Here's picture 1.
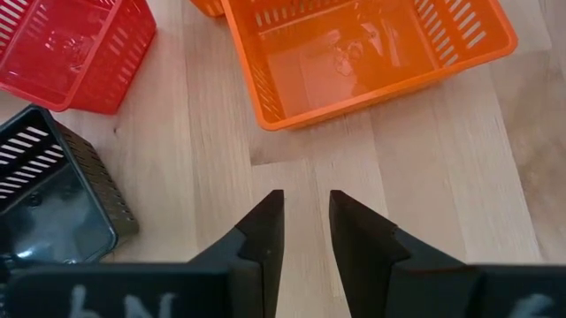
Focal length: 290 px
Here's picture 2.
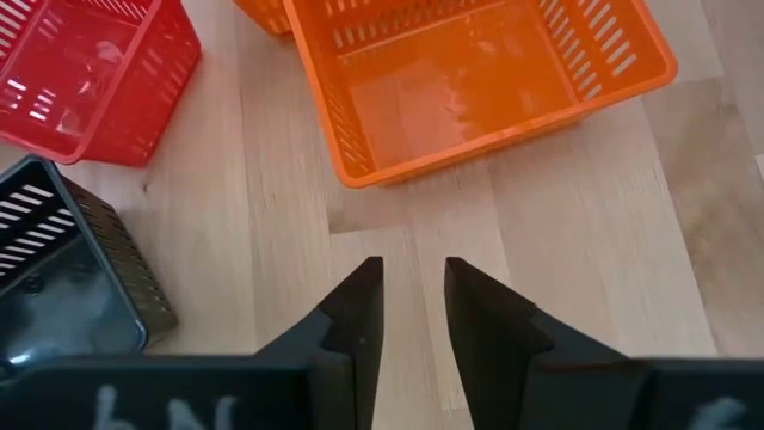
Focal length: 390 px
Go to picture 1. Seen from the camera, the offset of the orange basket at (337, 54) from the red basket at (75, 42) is 220 mm to the right, 19 mm down and 22 mm back.
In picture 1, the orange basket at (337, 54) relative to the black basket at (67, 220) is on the right.
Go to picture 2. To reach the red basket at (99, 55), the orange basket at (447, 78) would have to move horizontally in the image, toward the left.
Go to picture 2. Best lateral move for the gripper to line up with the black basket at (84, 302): left.
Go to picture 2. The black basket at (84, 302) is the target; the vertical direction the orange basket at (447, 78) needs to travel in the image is down.
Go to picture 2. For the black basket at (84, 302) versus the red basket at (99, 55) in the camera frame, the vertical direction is down.
